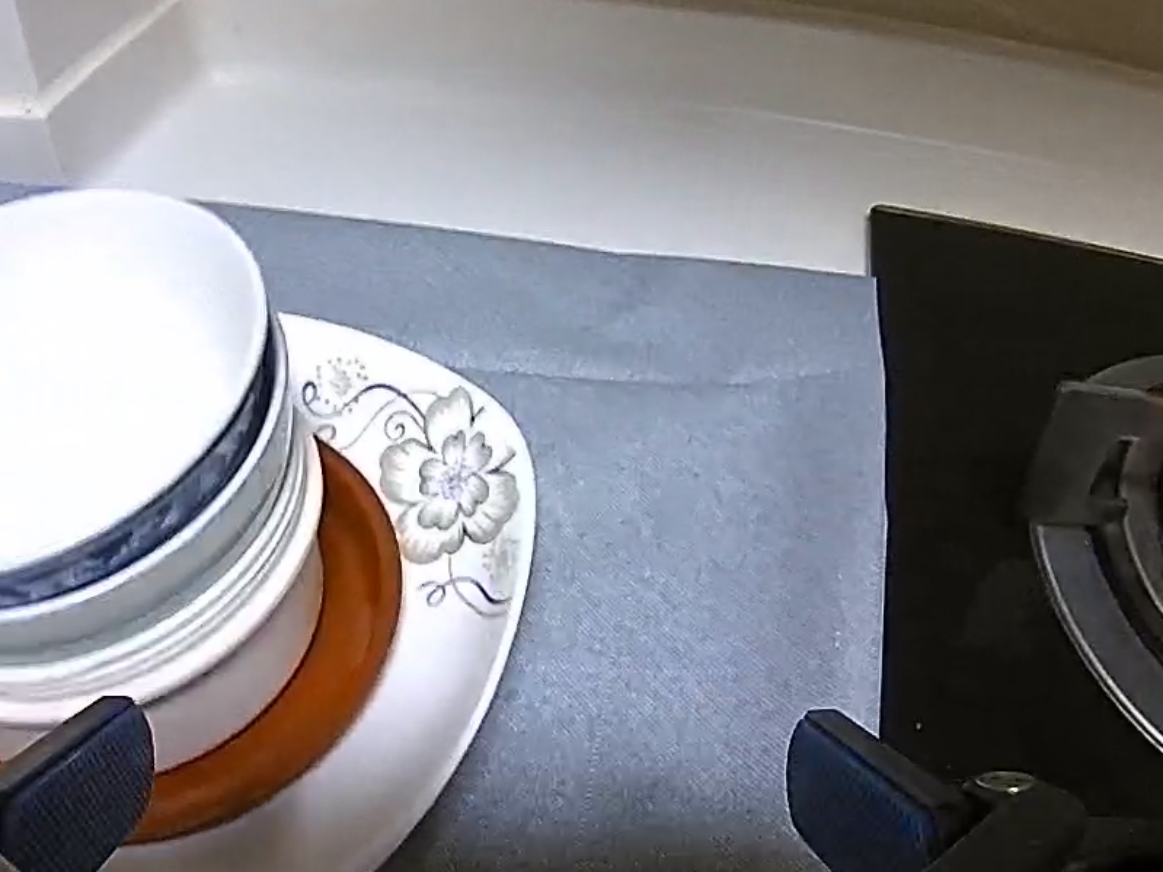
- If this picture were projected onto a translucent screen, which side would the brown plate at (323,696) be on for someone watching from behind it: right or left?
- right
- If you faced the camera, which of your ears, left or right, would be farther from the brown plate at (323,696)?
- left
